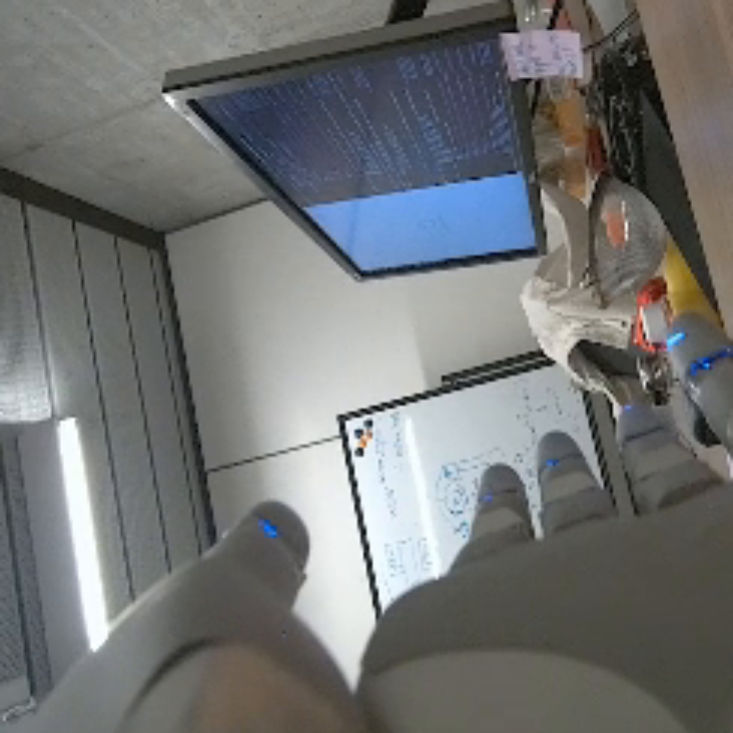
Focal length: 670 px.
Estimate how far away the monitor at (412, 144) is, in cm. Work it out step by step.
Actual size ≈ 36.1 cm
Endpoints: (244, 168), (526, 128)
Size in pixels = sqrt((526 - 244)^2 + (168 - 128)^2) = 285 px
Depth = focal length * actual size / size in pixels = 670 * 36.1 / 285 = 84.9 cm
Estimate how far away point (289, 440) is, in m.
2.470
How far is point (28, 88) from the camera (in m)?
1.611
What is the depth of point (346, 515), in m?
2.388
